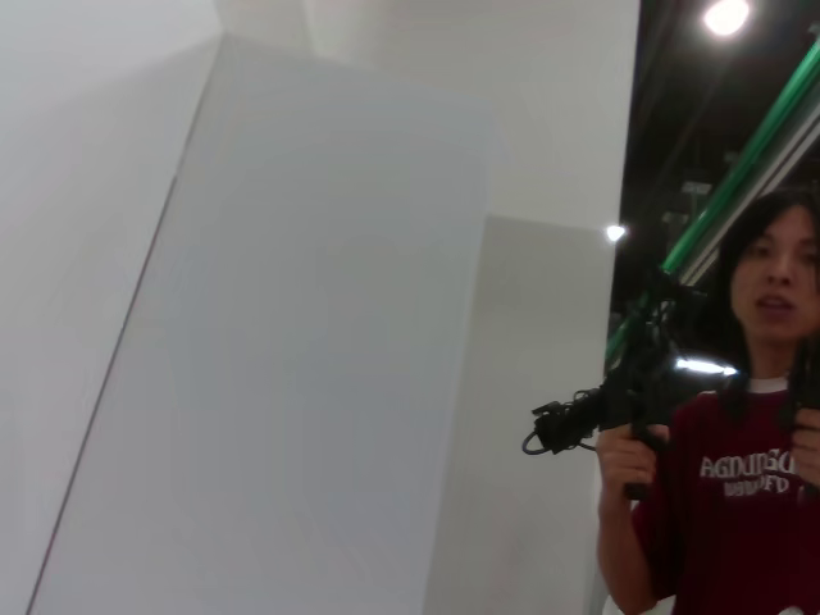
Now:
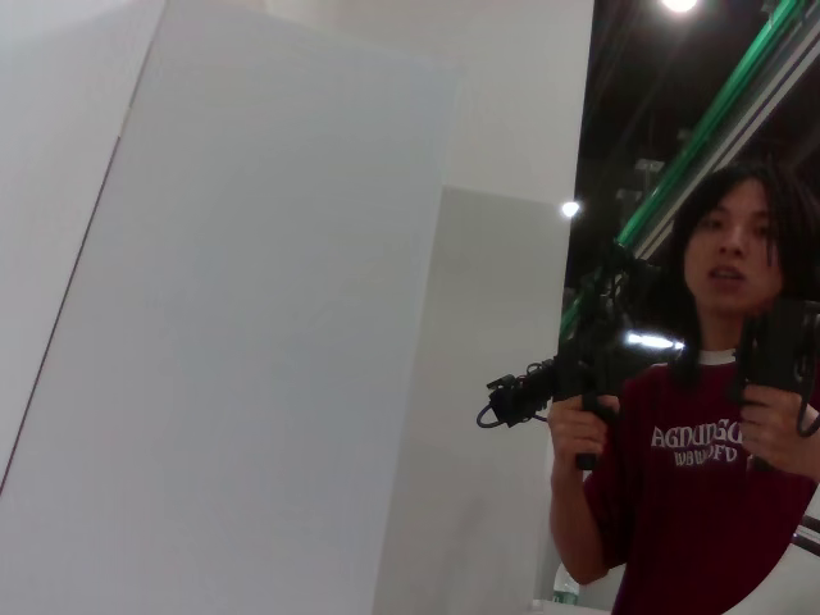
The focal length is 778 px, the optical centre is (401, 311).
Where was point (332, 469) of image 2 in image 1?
[377, 497]
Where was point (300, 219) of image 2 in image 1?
[346, 252]
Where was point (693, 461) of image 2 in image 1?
[743, 492]
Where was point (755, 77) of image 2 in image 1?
[803, 99]
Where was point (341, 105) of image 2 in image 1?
[386, 141]
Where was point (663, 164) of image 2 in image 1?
[710, 187]
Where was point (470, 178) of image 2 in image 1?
[513, 205]
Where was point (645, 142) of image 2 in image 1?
[691, 165]
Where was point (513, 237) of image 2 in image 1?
[556, 263]
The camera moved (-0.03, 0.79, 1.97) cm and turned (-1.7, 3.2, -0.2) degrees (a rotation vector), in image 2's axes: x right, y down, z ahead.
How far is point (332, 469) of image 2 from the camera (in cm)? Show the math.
In image 1: (377, 497)
Lens distortion: small
Without the rotation = (377, 497) rotated by (1.7, -3.2, 0.2) degrees = (333, 473)
Shift in y = 473 - 469 = 4 px, too small to triangulate
Depth by eye ~ 85.2 cm
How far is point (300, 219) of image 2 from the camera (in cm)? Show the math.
In image 1: (346, 252)
Lens distortion: small
Without the rotation = (346, 252) rotated by (1.7, -3.2, 0.2) degrees = (302, 228)
Shift in y = 228 - 219 = 9 px, too small to triangulate
Depth by eye ~ 93.2 cm
